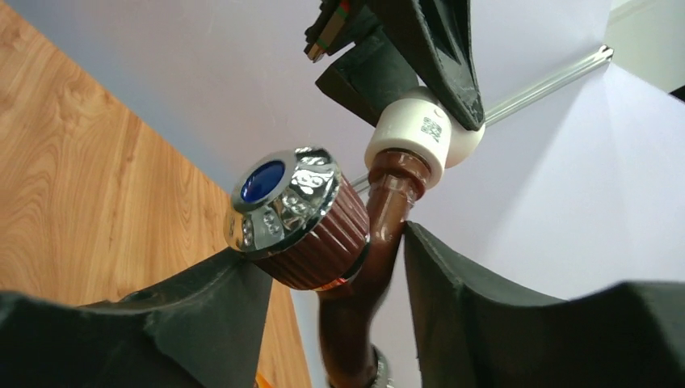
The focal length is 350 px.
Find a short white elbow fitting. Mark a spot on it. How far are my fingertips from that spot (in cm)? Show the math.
Where the fingertips would meet: at (325, 234), depth ~ 14.9 cm
Short white elbow fitting: at (417, 128), depth ~ 15.1 cm
Forward = object depth - fingertip depth = 15.1 - 14.9 = 0.2 cm
Right of the fingertips ~ 4.0 cm
Down from the fingertips ~ -4.5 cm
Distance = sqrt(forward**2 + right**2 + down**2) = sqrt(0.2**2 + 4.0**2 + (-4.5)**2) = 6.0 cm
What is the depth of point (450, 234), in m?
0.757
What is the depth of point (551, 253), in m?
0.657
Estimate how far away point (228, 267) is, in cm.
9.7
